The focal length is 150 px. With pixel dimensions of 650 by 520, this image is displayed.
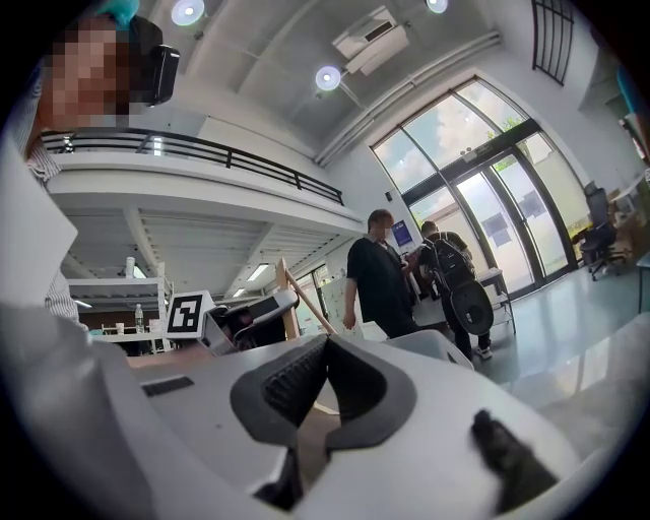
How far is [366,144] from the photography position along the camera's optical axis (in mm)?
3377

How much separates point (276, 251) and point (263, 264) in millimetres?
560

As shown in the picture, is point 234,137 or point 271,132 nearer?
point 234,137

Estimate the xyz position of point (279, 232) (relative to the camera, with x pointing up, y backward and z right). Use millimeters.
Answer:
(519, -2876, -944)

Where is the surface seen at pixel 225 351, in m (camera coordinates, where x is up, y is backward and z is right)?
(-0.111, -0.145, -0.121)

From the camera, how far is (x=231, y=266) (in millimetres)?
3555

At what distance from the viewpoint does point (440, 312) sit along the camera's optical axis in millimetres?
2262

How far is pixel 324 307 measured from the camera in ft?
15.190

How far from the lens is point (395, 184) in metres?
3.075

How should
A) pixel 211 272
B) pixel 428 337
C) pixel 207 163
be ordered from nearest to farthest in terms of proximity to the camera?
pixel 428 337 < pixel 207 163 < pixel 211 272

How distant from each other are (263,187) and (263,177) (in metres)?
0.706

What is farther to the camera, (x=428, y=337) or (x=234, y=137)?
(x=234, y=137)

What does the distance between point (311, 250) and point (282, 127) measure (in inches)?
135.06

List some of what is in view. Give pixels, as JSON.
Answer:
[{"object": "hanger", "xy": [310, 306]}]

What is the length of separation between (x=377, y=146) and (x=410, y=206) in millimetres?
1949

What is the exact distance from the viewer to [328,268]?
4.214 m

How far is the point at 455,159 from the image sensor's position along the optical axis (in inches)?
85.75

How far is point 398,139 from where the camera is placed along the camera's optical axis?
298.1 centimetres
